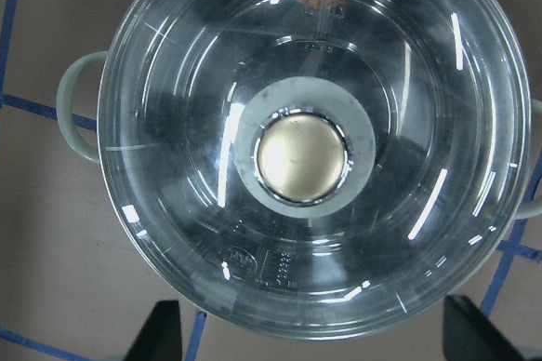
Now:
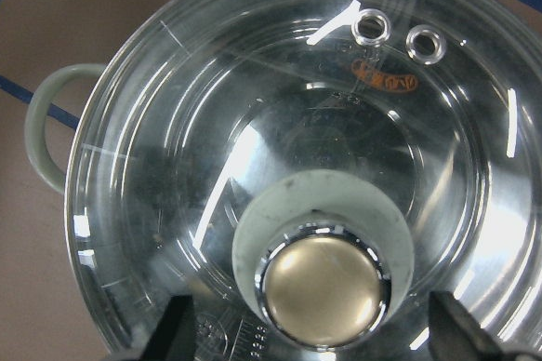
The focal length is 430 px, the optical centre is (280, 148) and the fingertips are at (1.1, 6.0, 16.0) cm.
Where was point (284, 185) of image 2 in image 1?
[261, 97]
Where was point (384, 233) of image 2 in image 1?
[345, 115]
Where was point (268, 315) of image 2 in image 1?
[266, 186]
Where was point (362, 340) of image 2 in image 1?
[340, 191]
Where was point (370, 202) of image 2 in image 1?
[328, 94]
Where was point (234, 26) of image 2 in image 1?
out of view
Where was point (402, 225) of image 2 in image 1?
[358, 107]
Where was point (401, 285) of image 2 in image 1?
[367, 153]
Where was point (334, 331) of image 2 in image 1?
[317, 187]
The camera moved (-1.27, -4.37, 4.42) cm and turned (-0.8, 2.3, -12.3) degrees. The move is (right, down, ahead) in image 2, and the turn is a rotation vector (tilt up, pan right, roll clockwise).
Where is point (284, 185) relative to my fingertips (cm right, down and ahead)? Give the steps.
Same point in image 1: (261, 97)
Lens distortion: small
Without the rotation = (261, 97) rotated by (0.8, -2.3, 12.3) degrees = (256, 86)
Parallax in y = 86 − 185 = -99 px
Pixels from centre = 86 − 148 = -62 px
Depth = (focal length × move down − pixels from centre × move ahead) / parallax = (430 × (-4.37) − (-62) × 4.42) / (-99) = (-1879.1 − (-274.04)) / (-99) = -1605.06 / (-99) = 16.2 cm
Right of the camera = (x − centre x) × depth / focal length = (284 − 280) × 16.2 / 430 = 0.2 cm
Down from the camera = (y − centre y) × depth / focal length = (185 − 148) × 16.2 / 430 = 1.4 cm
Offset = (right, down, depth) − fingertips = (0.2, 1.4, 16.2) − (1.1, 6.0, 16.0) = (-0.9, -4.6, 0.2) cm
Would closing now pinch that exact spot? no
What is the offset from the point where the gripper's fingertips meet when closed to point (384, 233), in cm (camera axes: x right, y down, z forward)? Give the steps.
Same point in image 1: (345, 115)
Lens distortion: small
Without the rotation = (345, 115) rotated by (0.8, -2.3, 12.3) degrees = (334, 122)
Parallax in y = 122 − 233 = -111 px
Pixels from centre = 122 − 148 = -26 px
Depth = (focal length × move down − pixels from centre × move ahead) / parallax = (430 × (-4.37) − (-26) × 4.42) / (-111) = (-1879.1 − (-114.92)) / (-111) = -1764.18 / (-111) = 15.9 cm
Right of the camera = (x − centre x) × depth / focal length = (384 − 280) × 15.9 / 430 = 3.8 cm
Down from the camera = (y − centre y) × depth / focal length = (233 − 148) × 15.9 / 430 = 3.1 cm
Offset = (right, down, depth) − fingertips = (3.8, 3.1, 15.9) − (1.1, 6.0, 16.0) = (2.7, -2.9, -0.1) cm
Would closing now pinch that exact spot? no
